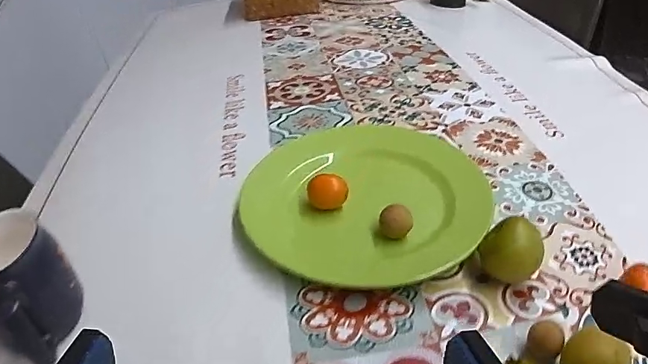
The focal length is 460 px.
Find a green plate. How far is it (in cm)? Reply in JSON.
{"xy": [433, 248], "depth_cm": 33.4}
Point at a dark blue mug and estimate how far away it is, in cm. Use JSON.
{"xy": [19, 282], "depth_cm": 27.6}
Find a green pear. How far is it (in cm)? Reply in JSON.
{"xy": [510, 248], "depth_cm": 28.9}
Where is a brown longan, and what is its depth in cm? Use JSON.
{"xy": [394, 221], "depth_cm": 34.6}
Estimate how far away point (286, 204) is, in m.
0.405
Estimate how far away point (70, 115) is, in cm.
156.5
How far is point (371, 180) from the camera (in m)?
0.422
